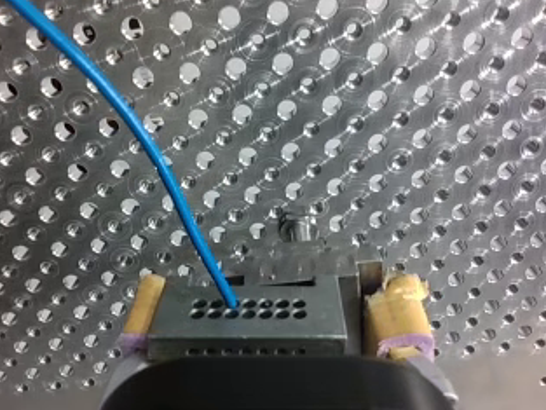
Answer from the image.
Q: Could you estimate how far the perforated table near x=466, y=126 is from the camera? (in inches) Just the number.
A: 9.4
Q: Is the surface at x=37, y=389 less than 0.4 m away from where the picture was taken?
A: Yes.
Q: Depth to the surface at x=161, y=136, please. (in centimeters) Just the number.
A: 23.9
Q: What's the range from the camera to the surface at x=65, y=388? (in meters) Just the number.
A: 0.308
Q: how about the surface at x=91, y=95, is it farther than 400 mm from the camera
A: No.
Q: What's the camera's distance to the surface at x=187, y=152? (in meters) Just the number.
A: 0.243
